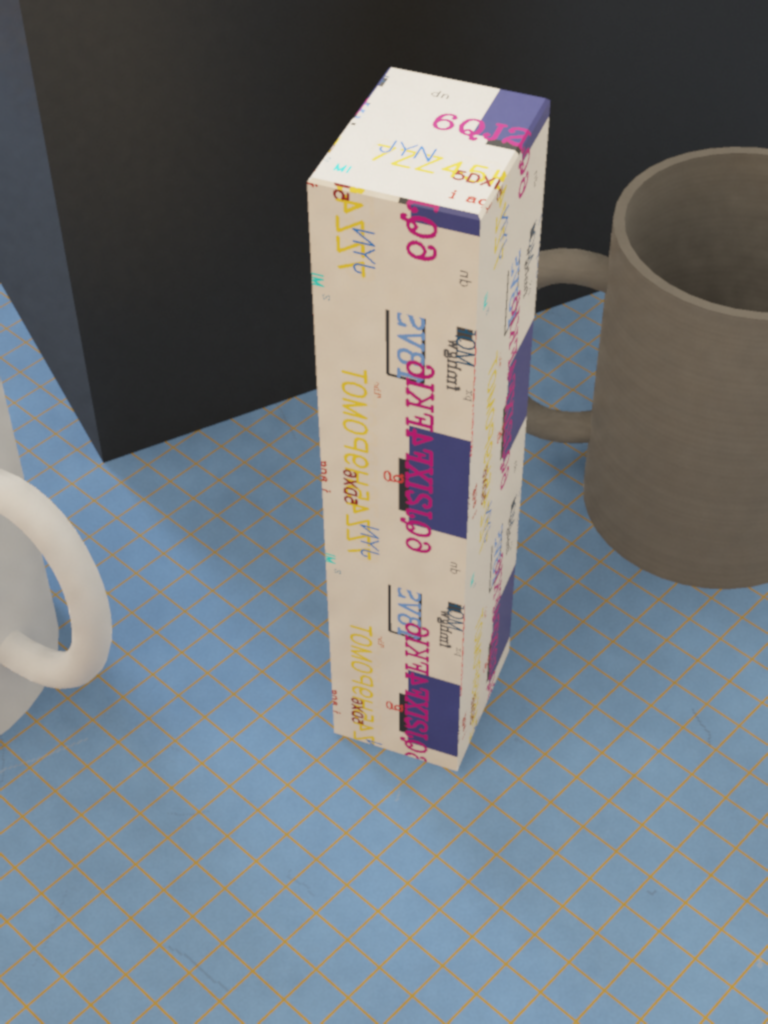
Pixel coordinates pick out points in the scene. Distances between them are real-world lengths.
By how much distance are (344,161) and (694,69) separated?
25.4 centimetres

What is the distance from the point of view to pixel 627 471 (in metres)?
0.481

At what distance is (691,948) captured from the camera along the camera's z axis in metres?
0.413

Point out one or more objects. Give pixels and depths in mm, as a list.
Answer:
- mug (678, 371): 443 mm

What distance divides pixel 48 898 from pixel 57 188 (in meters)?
0.194

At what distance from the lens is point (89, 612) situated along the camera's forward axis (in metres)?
0.405

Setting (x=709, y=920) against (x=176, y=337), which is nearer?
(x=709, y=920)

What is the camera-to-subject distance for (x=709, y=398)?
443mm

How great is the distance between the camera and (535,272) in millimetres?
377

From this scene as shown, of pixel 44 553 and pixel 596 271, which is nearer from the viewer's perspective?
pixel 44 553

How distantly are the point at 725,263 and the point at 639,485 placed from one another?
0.253ft

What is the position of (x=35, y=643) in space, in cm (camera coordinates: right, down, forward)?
(-9.4, 3.6, 44.4)

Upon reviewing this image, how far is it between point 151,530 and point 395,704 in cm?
11.7

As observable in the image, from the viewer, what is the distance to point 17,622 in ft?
1.460

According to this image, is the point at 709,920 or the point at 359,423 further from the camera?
the point at 709,920

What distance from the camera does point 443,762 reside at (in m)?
0.449

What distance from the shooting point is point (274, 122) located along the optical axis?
0.479 metres

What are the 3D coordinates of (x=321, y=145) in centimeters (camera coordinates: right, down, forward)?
(-1.9, -11.0, 49.3)
